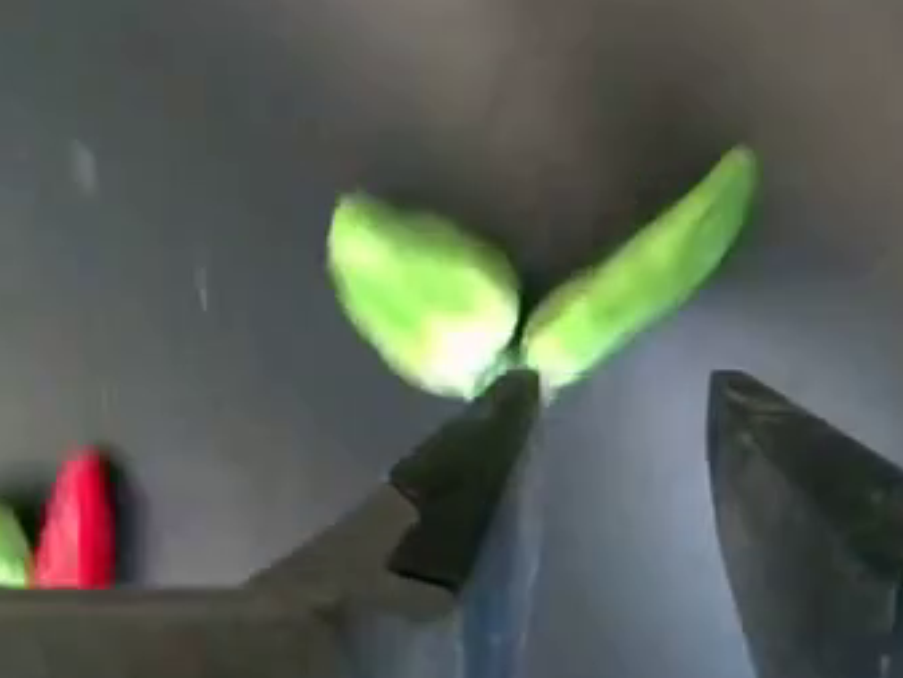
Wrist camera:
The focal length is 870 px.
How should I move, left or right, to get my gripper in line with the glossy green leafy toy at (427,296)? left
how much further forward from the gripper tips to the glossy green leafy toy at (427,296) approx. 44 millimetres
